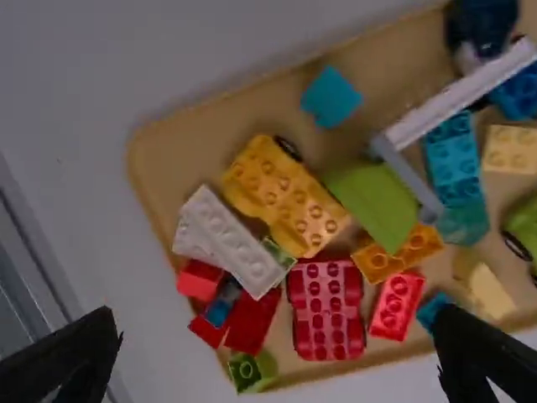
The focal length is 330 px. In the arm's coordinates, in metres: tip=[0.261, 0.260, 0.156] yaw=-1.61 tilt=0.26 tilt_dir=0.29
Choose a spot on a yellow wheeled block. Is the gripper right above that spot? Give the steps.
Yellow wheeled block: at (285, 197)
Spot straight below the gripper: (294, 205)
Offset right in the picture ≈ -0.006 m
Offset up in the picture ≈ 0.006 m
Picture right, in the arm's axes = (cos(yaw), sin(yaw)) = (cos(-1.61), sin(-1.61)) = (-0.039, -0.999)
Picture up, in the arm's axes = (-sin(yaw), cos(yaw)) = (0.999, -0.039)
Move = offset right · picture right + offset up · picture up = -0.006 · (-0.039, -0.999) + 0.006 · (0.999, -0.039) = (0.006, 0.006) m
Target = tip + move = (0.261, 0.260) + (0.006, 0.006) = (0.267, 0.266) m
Length of the move = √(0.006² + 0.006²) = 0.008 m
Lined up (within 0.02 m)? 0.008 < 0.02, so yes
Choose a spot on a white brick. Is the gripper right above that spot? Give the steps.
White brick: at (233, 242)
Spot straight below the gripper: (294, 205)
Offset right in the picture ≈ -0.048 m
Offset up in the picture ≈ -0.031 m
Picture right, in the arm's axes = (cos(yaw), sin(yaw)) = (cos(-1.61), sin(-1.61)) = (-0.039, -0.999)
Picture up, in the arm's axes = (-sin(yaw), cos(yaw)) = (0.999, -0.039)
Move = offset right · picture right + offset up · picture up = -0.048 · (-0.039, -0.999) + (-0.031) · (0.999, -0.039) = (-0.029, 0.049) m
Target = tip + move = (0.261, 0.260) + (-0.029, 0.049) = (0.232, 0.309) m
Length of the move = √((-0.029)² + 0.049²) = 0.057 m
Lined up (within 0.02 m)? 0.057 ≥ 0.02, so no
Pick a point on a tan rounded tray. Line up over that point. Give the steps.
Tan rounded tray: at (180, 154)
Spot straight below the gripper: (294, 205)
Offset right in the picture ≈ -0.094 m
Offset up in the picture ≈ 0.036 m
Picture right, in the arm's axes = (cos(yaw), sin(yaw)) = (cos(-1.61), sin(-1.61)) = (-0.039, -0.999)
Picture up, in the arm's axes = (-sin(yaw), cos(yaw)) = (0.999, -0.039)
Move = offset right · picture right + offset up · picture up = -0.094 · (-0.039, -0.999) + 0.036 · (0.999, -0.039) = (0.040, 0.093) m
Target = tip + move = (0.261, 0.260) + (0.040, 0.093) = (0.301, 0.353) m
Length of the move = √(0.040² + 0.093²) = 0.101 m
Lined up before the move (within 0.02 m)? 0.101 ≥ 0.02, so no
